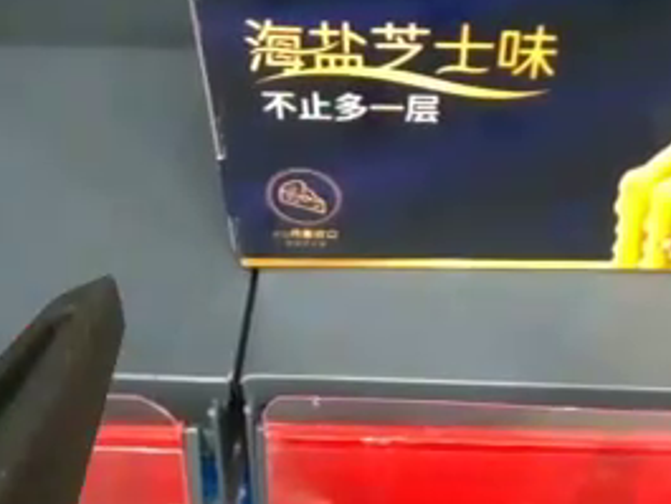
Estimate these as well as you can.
Prompt: Find the distance between the box at [644, 54] and the camera. Answer in mm. Use a full sentence.
Response: Along the camera's viewing axis, the box at [644, 54] is 161 mm out.

Prompt: The spot at pixel [353, 447] vs the spot at pixel [168, 284]: is the first one farther from the camera?
Response: no

Prompt: Depth comparison between the spot at pixel [657, 178] and the spot at pixel [107, 264]: which is farther? Use a full sentence.
Response: Comparing the spot at pixel [107, 264] and the spot at pixel [657, 178], the more distant object is the spot at pixel [107, 264].

Prompt: Estimate the distance between the camera and the spot at pixel [74, 219]. Answer in mm. Use a full sentence.
Response: The depth of the spot at pixel [74, 219] is 224 mm.

Prompt: Camera-to-spot at pixel [175, 252] range in mm? Use a full sentence.
Response: The spot at pixel [175, 252] sits 214 mm from the camera.

Prompt: Depth to the spot at pixel [457, 259], please. Answer in mm. Use a full sentence.
Response: The distance from the camera to the spot at pixel [457, 259] comes out to 202 mm.

Prompt: For the log: distance between the spot at pixel [175, 252] and the box at [644, 54] in mm? Use a full sentence.
Response: Going straight from the spot at pixel [175, 252] to the box at [644, 54] covers 120 mm.

Prompt: How much distance lies between the spot at pixel [657, 178] and the spot at pixel [353, 447], point to point in mm? Use a full sentence.
Response: A straight line from the spot at pixel [657, 178] to the spot at pixel [353, 447] would be 89 mm long.

